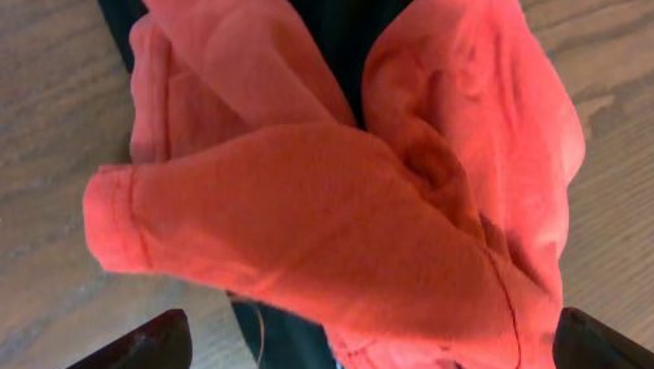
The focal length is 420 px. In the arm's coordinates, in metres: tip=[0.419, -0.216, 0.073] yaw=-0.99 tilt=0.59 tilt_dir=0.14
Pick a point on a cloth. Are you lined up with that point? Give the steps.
Cloth: at (387, 229)
Going straight down, the gripper lands at: (343, 319)
Offset right in the image ≈ 0.011 m
Offset up in the image ≈ 0.025 m
Image right, in the arm's axes = (cos(yaw), sin(yaw)) = (cos(-0.99), sin(-0.99)) = (0.549, -0.836)
Image up, in the arm's axes = (-sin(yaw), cos(yaw)) = (0.836, 0.549)
Move = offset right · image right + offset up · image up = 0.011 · (0.549, -0.836) + 0.025 · (0.836, 0.549) = (0.027, 0.005) m
Target = tip + move = (0.419, -0.216) + (0.027, 0.005) = (0.446, -0.211) m
Distance to move = √(0.027² + 0.005²) = 0.027 m
Lined up (within 0.02 m)? 0.027 ≥ 0.02, so no
